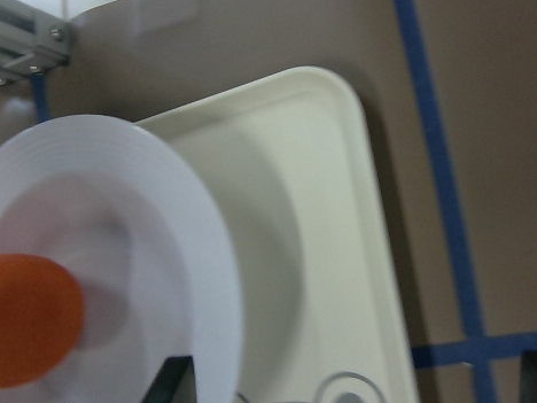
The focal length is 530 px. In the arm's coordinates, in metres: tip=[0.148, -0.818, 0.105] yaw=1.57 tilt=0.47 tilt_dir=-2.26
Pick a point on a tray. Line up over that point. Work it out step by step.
Tray: at (278, 148)
Going straight down, the gripper lands at: (416, 328)
Error right in the picture ≈ -0.067 m
Error up in the picture ≈ 0.091 m
Picture right, in the arm's axes = (cos(yaw), sin(yaw)) = (cos(1.57), sin(1.57)) = (0.001, 1.000)
Picture up, in the arm's axes = (-sin(yaw), cos(yaw)) = (-1.000, 0.001)
Move = error right × picture right + error up × picture up = -0.067 × (0.001, 1.000) + 0.091 × (-1.000, 0.001) = (-0.091, -0.067) m
New position = tip + move = (0.148, -0.818) + (-0.091, -0.067) = (0.057, -0.885) m
Length of the move = √((-0.091)² + (-0.067)²) = 0.113 m
Lined up already (within 0.02 m)? 0.113 ≥ 0.02, so no
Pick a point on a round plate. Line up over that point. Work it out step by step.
Round plate: at (86, 192)
Going straight down, the gripper lands at: (416, 328)
Error right in the picture ≈ -0.178 m
Error up in the picture ≈ 0.074 m
Picture right, in the arm's axes = (cos(yaw), sin(yaw)) = (cos(1.57), sin(1.57)) = (0.001, 1.000)
Picture up, in the arm's axes = (-sin(yaw), cos(yaw)) = (-1.000, 0.001)
Move = error right × picture right + error up × picture up = -0.178 × (0.001, 1.000) + 0.074 × (-1.000, 0.001) = (-0.074, -0.178) m
New position = tip + move = (0.148, -0.818) + (-0.074, -0.178) = (0.074, -0.996) m
Length of the move = √((-0.074)² + (-0.178)²) = 0.193 m
Lined up already (within 0.02 m)? 0.193 ≥ 0.02, so no
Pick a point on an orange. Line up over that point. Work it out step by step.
Orange: at (15, 309)
Going straight down, the gripper lands at: (416, 328)
Error right in the picture ≈ -0.197 m
Error up in the picture ≈ 0.011 m
Picture right, in the arm's axes = (cos(yaw), sin(yaw)) = (cos(1.57), sin(1.57)) = (0.001, 1.000)
Picture up, in the arm's axes = (-sin(yaw), cos(yaw)) = (-1.000, 0.001)
Move = error right × picture right + error up × picture up = -0.197 × (0.001, 1.000) + 0.011 × (-1.000, 0.001) = (-0.011, -0.197) m
New position = tip + move = (0.148, -0.818) + (-0.011, -0.197) = (0.137, -1.015) m
Length of the move = √((-0.011)² + (-0.197)²) = 0.197 m
Lined up already (within 0.02 m)? 0.197 ≥ 0.02, so no
